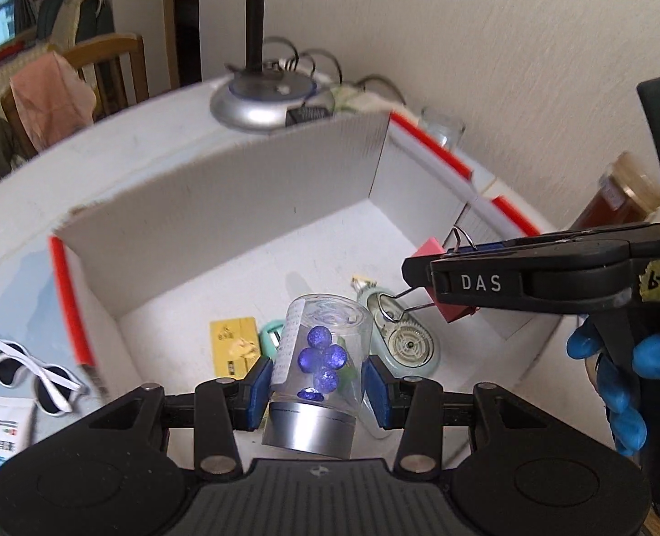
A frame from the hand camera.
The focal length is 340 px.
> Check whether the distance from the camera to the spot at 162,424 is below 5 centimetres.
no
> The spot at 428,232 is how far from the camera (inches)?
12
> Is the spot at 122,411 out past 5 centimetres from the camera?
yes
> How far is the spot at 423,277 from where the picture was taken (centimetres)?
19
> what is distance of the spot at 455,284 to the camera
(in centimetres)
14
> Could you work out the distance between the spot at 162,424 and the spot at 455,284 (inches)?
5
